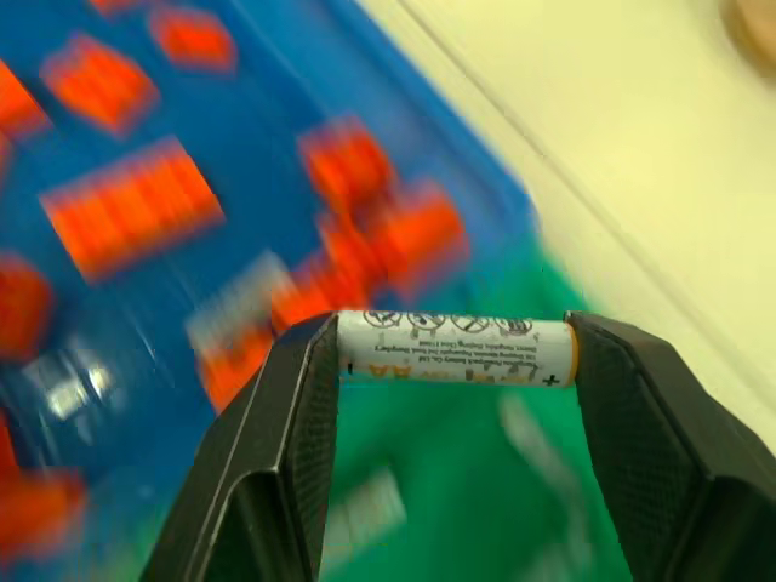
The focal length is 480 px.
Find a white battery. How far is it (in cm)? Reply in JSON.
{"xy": [383, 344], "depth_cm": 9.5}
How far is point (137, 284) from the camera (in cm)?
19.0
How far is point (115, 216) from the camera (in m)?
0.193
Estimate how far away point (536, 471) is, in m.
0.187
